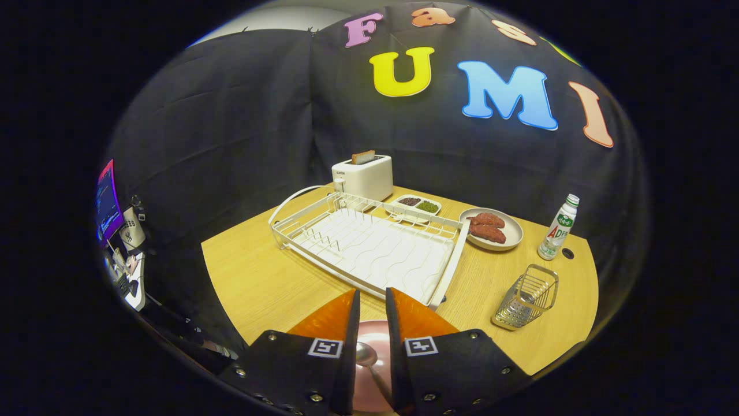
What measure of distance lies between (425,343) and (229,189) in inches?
36.78

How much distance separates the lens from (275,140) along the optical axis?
74.7 cm

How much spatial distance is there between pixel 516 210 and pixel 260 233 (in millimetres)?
886

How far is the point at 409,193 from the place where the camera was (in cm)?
73.6

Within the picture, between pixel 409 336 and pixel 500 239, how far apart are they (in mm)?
451

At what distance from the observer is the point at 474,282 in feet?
1.05

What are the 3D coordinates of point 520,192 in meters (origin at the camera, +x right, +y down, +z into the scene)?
(0.502, -0.091, 0.508)

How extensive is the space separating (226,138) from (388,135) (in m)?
0.72

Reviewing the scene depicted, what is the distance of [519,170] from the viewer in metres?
0.48

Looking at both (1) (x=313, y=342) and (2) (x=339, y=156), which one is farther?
(2) (x=339, y=156)

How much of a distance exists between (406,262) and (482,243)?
0.20 meters

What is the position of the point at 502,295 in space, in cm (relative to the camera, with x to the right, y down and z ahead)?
(24.5, 17.6, 27.2)

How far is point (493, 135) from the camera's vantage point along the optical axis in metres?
0.49

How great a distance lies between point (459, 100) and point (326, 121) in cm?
65.9

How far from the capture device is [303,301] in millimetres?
299

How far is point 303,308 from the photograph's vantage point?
0.28 m

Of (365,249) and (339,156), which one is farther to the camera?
(339,156)

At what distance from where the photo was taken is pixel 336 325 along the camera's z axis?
0.275 feet

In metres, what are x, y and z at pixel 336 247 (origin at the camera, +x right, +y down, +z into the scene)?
(-0.093, 0.086, 0.442)

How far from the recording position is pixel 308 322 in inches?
3.32

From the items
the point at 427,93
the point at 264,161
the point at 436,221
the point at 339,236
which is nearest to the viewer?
the point at 436,221

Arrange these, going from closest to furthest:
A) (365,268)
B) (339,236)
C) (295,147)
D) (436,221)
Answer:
1. (365,268)
2. (436,221)
3. (339,236)
4. (295,147)
